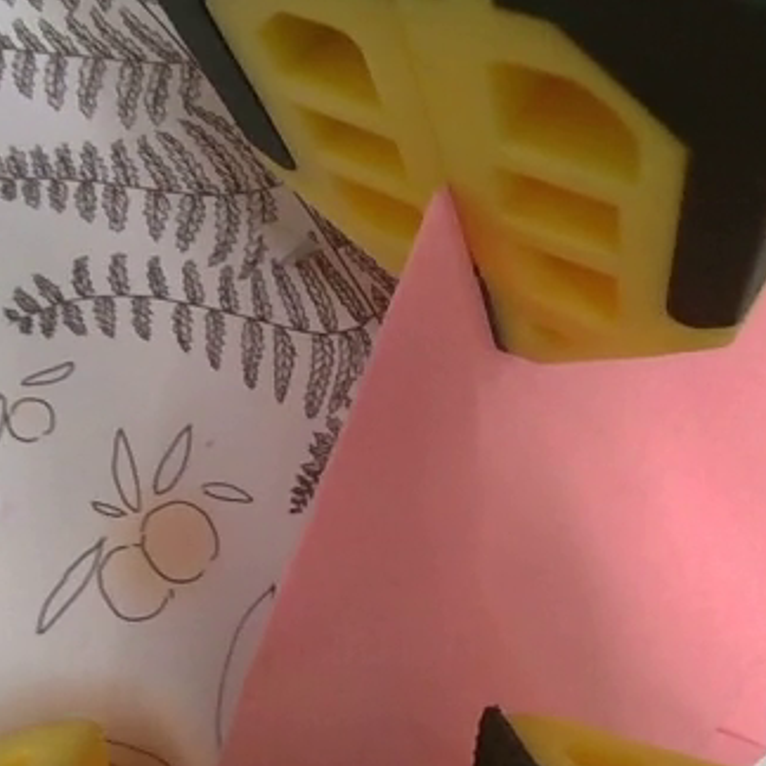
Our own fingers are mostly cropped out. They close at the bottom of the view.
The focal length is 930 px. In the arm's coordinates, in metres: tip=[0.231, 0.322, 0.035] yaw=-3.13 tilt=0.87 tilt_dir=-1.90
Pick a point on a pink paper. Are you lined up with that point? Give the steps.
Pink paper: at (594, 544)
Where the gripper would land, going straight down: (279, 760)
Error right in the picture: about 0.049 m
Error up in the picture: about 0.028 m
Picture right, in the arm's axes = (cos(yaw), sin(yaw)) = (cos(-3.13), sin(-3.13)) = (-1.000, -0.012)
Picture up, in the arm's axes = (-sin(yaw), cos(yaw)) = (0.012, -1.000)
Move = error right * picture right + error up * picture up = 0.049 * (-1.000, -0.012) + 0.028 * (0.012, -1.000) = (-0.049, -0.029) m
Goal = tip + move = (0.231, 0.322) + (-0.049, -0.029) = (0.182, 0.293) m
Length of the move = sqrt((-0.049)^2 + (-0.029)^2) = 0.057 m
Lined up (within 0.02 m)? 0.057 >= 0.02, so no
